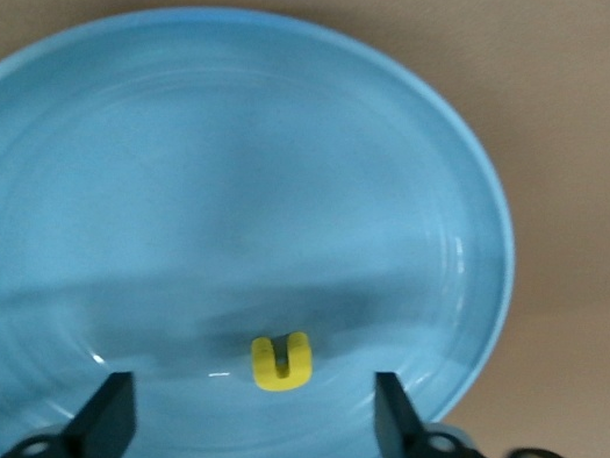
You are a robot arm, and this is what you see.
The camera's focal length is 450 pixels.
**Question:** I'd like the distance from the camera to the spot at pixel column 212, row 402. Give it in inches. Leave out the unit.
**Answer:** 7.3

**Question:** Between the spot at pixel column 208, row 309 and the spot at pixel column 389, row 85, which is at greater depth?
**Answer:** spot at pixel column 208, row 309

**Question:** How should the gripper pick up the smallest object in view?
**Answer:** Grasp it gently across its sides

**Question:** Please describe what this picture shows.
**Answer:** A small yellow U-shaped piece rests on a glossy blue plate on a brownish surface, with dark gripper fingers at the lower edge.

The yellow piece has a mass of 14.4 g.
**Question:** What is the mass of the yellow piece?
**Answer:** 14.4 g

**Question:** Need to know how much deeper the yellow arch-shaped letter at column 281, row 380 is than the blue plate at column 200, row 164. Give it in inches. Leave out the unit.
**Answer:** 1.6

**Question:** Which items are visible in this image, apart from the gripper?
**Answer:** A blue plate and a yellow U-shaped piece

